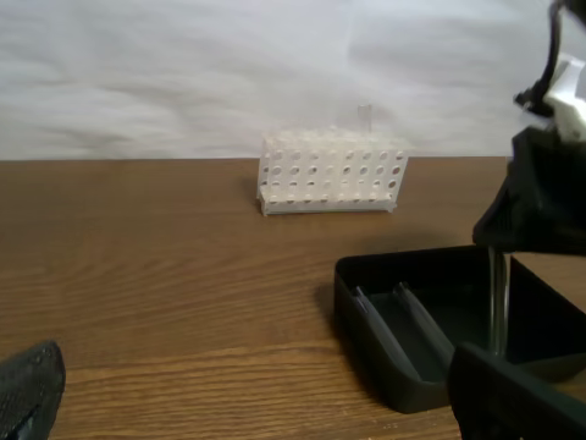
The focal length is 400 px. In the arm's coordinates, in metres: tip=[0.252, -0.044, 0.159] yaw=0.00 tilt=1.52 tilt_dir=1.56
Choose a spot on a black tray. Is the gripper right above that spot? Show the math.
Black tray: at (558, 340)
Spot straight below the gripper: below the picture
Offset right in the picture ≈ 0.257 m
Offset up in the picture ≈ 0.183 m
Picture right, in the arm's axes = (cos(yaw), sin(yaw)) = (cos(0.00), sin(0.00)) = (1.000, 0.000)
Picture up, in the arm's axes = (-sin(yaw), cos(yaw)) = (0.000, 1.000)
Move = offset right · picture right + offset up · picture up = 0.257 · (1.000, 0.000) + 0.183 · (0.000, 1.000) = (0.257, 0.183) m
Target = tip + move = (0.252, -0.044) + (0.257, 0.183) = (0.509, 0.139) m
Distance to move = √(0.257² + 0.183²) = 0.315 m
Lined up (within 0.02 m)? 0.315 ≥ 0.02, so no
